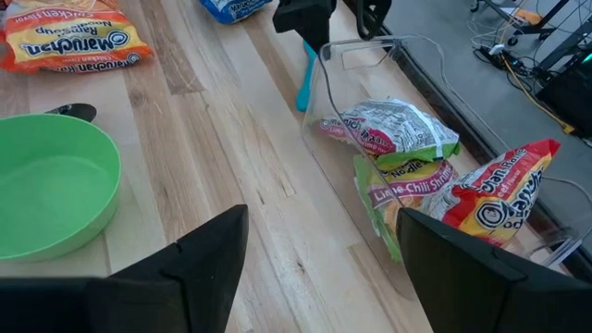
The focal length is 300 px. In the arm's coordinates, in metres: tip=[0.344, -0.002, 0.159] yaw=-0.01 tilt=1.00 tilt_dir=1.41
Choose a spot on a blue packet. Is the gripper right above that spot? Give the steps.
Blue packet: at (225, 15)
Spot straight below the gripper: (260, 311)
Error right in the image ≈ -0.083 m
Error up in the image ≈ 0.369 m
Image right, in the arm's axes = (cos(yaw), sin(yaw)) = (cos(-0.01), sin(-0.01)) = (1.000, -0.010)
Image up, in the arm's axes = (-sin(yaw), cos(yaw)) = (0.010, 1.000)
Move = error right * image right + error up * image up = -0.083 * (1.000, -0.010) + 0.369 * (0.010, 1.000) = (-0.079, 0.370) m
Target = tip + move = (0.344, -0.002) + (-0.079, 0.370) = (0.265, 0.368) m
Distance to move = sqrt((-0.079)^2 + 0.370^2) = 0.378 m
Lined up (within 0.02 m)? 0.378 >= 0.02, so no
